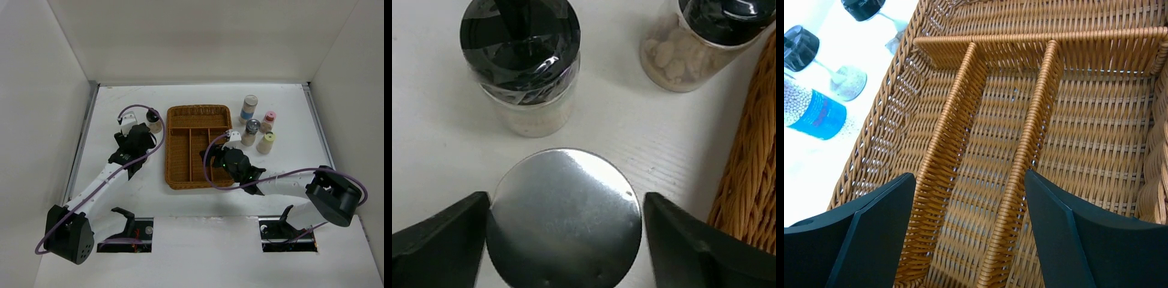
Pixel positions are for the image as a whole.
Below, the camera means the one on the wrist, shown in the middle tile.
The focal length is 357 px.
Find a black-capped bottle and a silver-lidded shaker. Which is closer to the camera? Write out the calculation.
Black-capped bottle: at (521, 38), depth ≈ 17.5 cm
Silver-lidded shaker: at (564, 229), depth ≈ 12.8 cm
Compare the depths: 12.8 < 17.5
Answer: silver-lidded shaker
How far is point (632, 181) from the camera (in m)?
0.28
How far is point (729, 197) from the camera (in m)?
0.26
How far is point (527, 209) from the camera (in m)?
0.13
